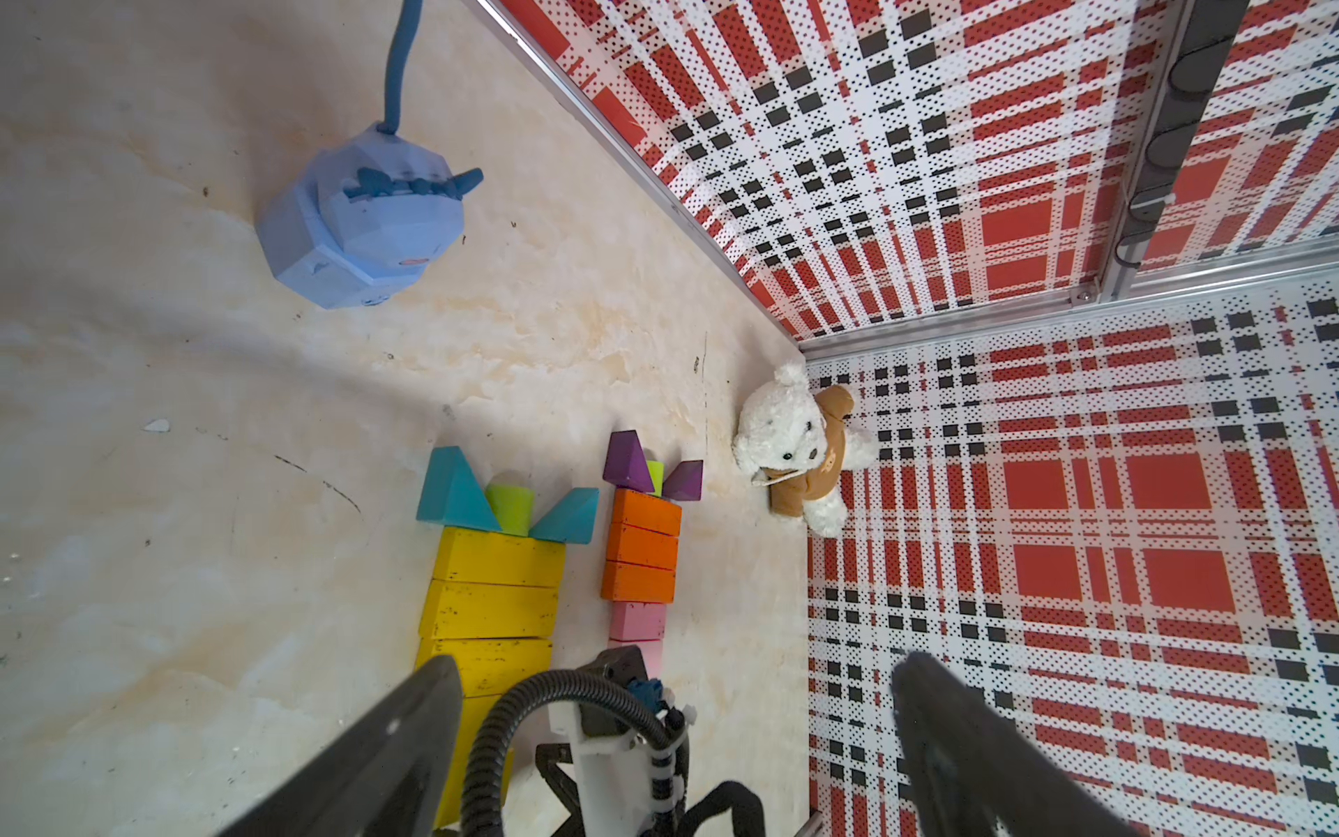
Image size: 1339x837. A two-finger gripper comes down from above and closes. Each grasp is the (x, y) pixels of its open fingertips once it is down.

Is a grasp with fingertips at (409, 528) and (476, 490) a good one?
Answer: Yes

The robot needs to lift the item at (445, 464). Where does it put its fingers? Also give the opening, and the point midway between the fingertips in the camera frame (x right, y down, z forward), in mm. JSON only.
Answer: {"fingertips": [[419, 439], [478, 551]], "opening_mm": 77, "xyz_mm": [-140, 48, 291]}

